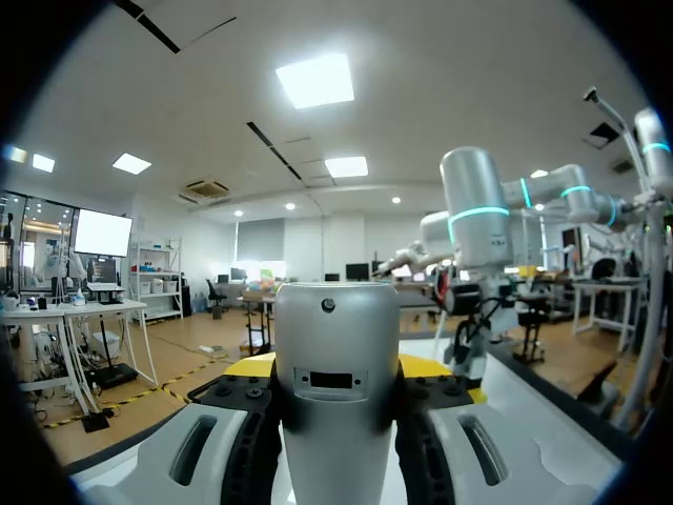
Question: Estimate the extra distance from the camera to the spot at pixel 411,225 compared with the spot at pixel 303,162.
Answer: 1.72 m

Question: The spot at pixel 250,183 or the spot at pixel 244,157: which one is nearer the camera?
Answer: the spot at pixel 244,157

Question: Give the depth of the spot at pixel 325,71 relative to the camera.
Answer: 1.31 m

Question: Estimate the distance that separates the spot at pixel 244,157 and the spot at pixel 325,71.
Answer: 1.90 m

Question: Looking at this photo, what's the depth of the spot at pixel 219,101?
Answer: 1.52 m

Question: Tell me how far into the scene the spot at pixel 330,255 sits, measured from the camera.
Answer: 4.97 m

